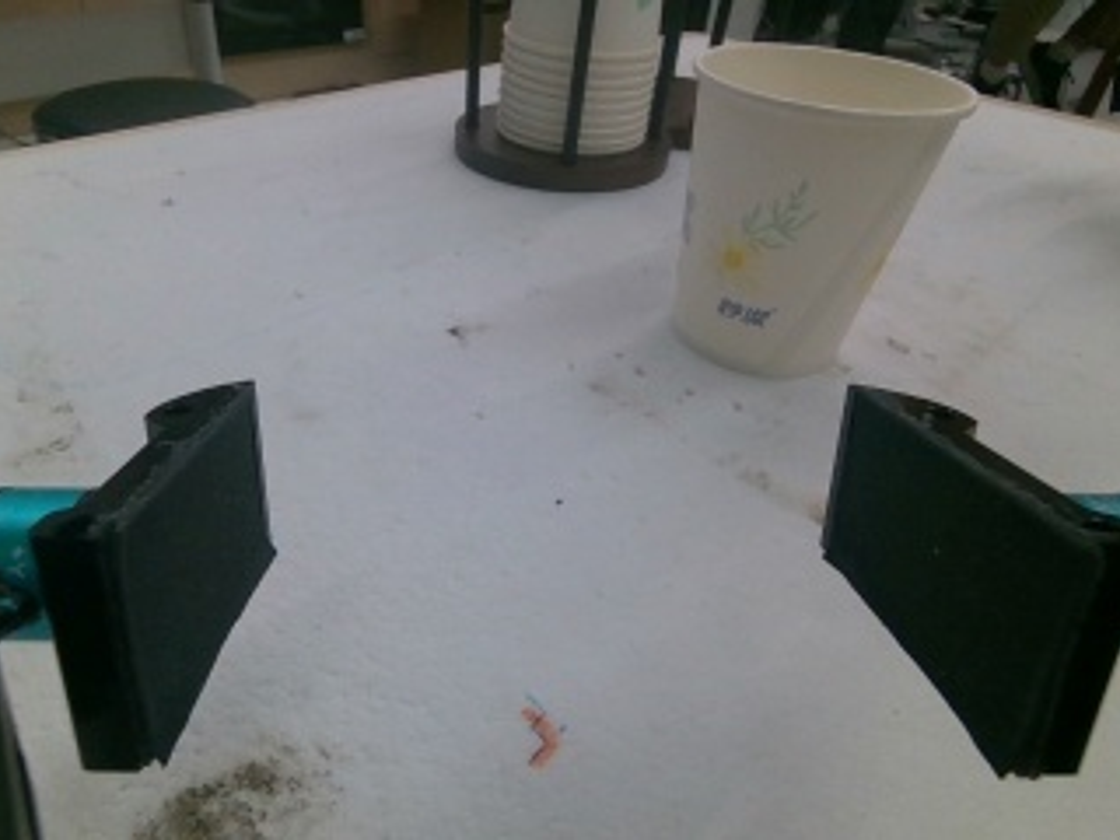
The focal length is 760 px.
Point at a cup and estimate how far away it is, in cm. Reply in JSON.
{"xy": [827, 124], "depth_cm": 18.0}
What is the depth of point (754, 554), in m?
0.170
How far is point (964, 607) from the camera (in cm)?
7.9
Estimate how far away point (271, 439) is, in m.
0.196
